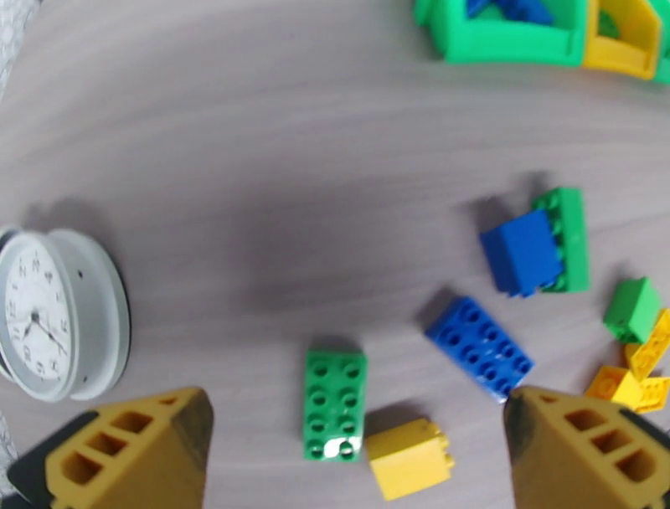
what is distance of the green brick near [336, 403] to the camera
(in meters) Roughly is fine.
Roughly 0.17 meters.

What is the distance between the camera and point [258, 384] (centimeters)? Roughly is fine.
Roughly 18 centimeters.

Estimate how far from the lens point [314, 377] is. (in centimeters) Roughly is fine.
Roughly 17 centimeters.

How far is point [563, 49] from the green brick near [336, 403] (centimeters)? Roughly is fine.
Roughly 28 centimeters.

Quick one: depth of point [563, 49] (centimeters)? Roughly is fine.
Roughly 19 centimeters.

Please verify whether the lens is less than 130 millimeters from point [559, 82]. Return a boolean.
False

